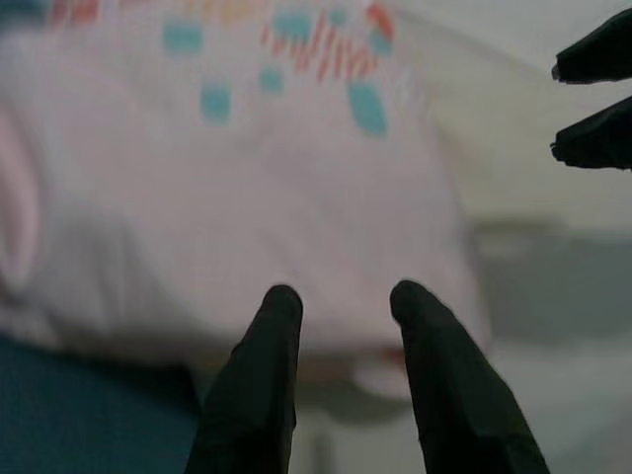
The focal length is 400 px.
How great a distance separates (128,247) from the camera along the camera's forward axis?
0.176 meters

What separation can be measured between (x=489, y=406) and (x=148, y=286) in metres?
0.151

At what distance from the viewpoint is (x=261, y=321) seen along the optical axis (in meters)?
0.084

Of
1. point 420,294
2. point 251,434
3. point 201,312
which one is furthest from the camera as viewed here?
point 201,312

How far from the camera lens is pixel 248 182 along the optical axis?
0.201 metres

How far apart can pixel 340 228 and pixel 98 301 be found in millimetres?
118

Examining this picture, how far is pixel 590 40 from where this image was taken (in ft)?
0.586

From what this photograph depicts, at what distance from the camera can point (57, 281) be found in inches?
7.14

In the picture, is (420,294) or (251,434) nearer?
(251,434)

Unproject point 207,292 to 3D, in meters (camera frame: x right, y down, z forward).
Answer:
(-0.048, 0.025, 0.177)

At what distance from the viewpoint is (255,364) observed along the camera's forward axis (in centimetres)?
7.0

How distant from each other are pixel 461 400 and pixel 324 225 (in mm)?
145

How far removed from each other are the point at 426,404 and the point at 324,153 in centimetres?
16.3

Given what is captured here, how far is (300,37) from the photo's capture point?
0.244 m

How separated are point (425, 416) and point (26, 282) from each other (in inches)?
7.26

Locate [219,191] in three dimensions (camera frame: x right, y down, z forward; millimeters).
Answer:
(-47, -22, 196)

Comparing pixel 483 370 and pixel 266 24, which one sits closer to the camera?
pixel 483 370

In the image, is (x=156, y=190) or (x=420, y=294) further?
(x=156, y=190)

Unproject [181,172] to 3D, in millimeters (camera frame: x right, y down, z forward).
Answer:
(-66, -31, 195)

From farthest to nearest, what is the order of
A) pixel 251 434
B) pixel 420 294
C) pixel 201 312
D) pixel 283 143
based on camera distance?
pixel 283 143
pixel 201 312
pixel 420 294
pixel 251 434

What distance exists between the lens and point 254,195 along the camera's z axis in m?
0.200

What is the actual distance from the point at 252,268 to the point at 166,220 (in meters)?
0.044

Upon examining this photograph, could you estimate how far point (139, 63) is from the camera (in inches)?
8.57
